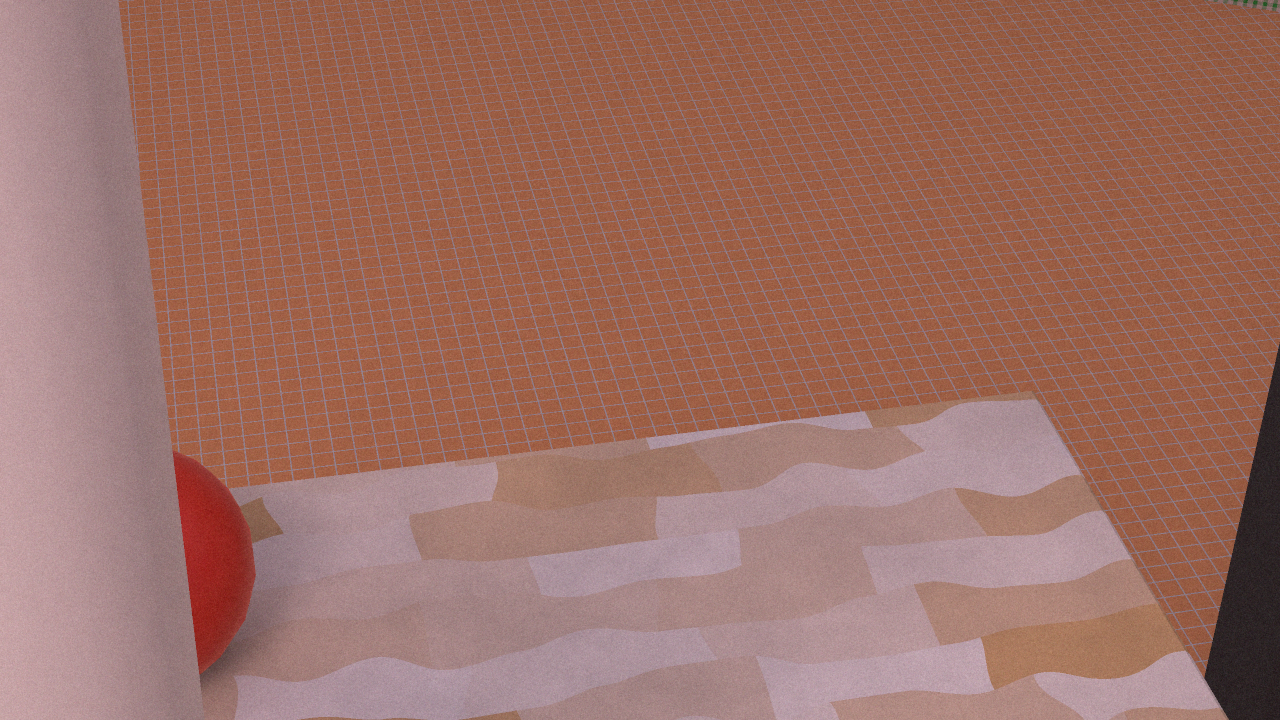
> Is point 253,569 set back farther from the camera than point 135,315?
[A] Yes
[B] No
[A] Yes
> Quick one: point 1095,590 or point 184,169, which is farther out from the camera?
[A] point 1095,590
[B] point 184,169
[B] point 184,169
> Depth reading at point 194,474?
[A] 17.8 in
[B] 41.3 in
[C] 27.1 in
[C] 27.1 in
